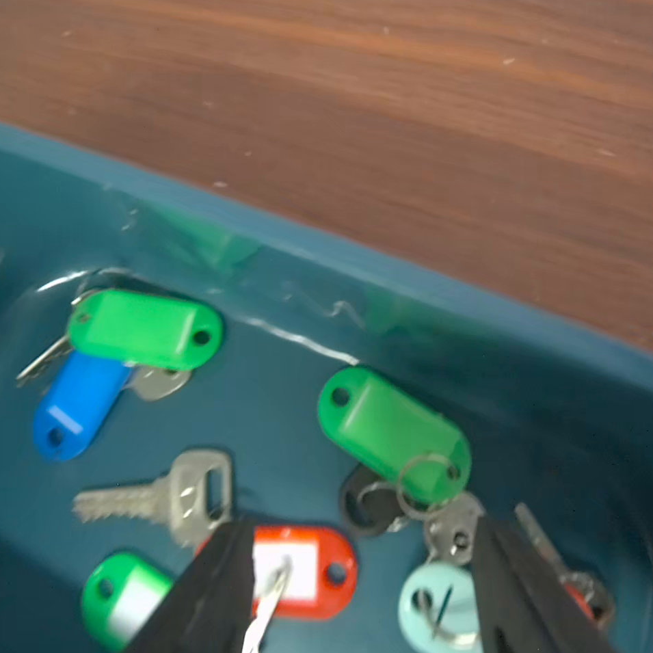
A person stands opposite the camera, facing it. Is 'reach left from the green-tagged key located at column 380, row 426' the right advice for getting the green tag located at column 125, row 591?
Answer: no
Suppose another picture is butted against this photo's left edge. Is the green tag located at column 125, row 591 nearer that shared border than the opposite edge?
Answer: yes
